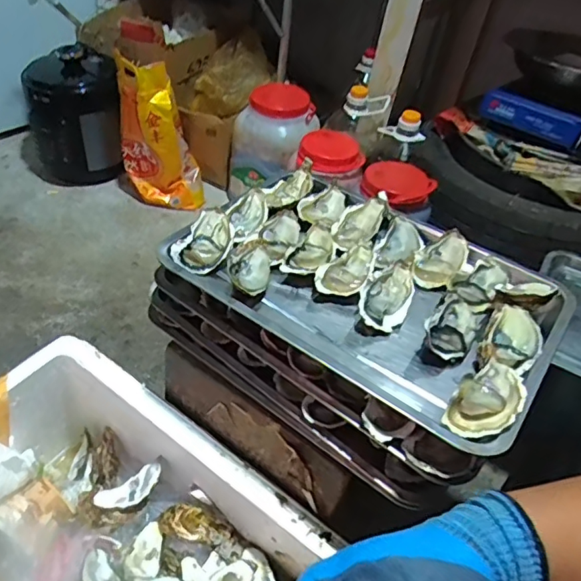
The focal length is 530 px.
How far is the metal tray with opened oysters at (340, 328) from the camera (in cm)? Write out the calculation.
Edges: (158, 255), (570, 321)
Actual size ≈ 46.3 cm
Size in the image = √((570 − 158)² + (321 − 255)²) = 417 px
Distance from the camera = focal length × actual size / size in the image = 530 × 46.3 / 417 = 58.8 cm
